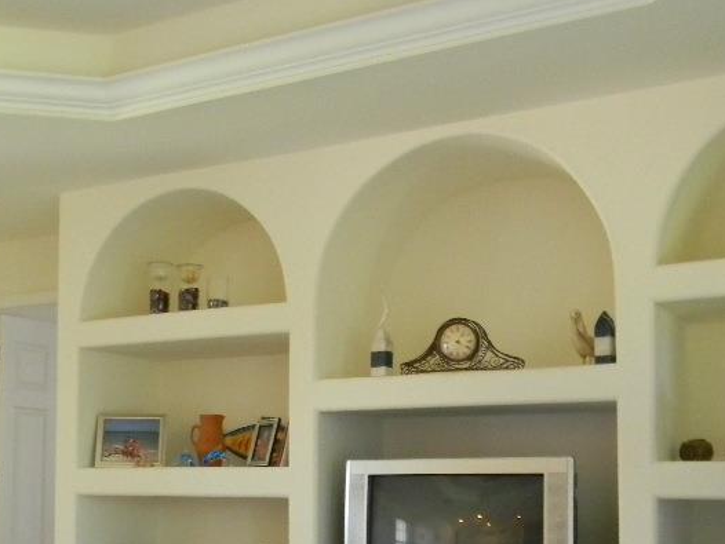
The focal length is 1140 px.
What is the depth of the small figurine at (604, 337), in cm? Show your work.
Edges: (604, 310), (604, 364)
Actual span ≈ 18.4 cm
Span in pixels = 364 - 310 = 54 px
Depth = focal length × actual span / span in pixels = 1140 × 18.4 / 54 = 388.4 cm
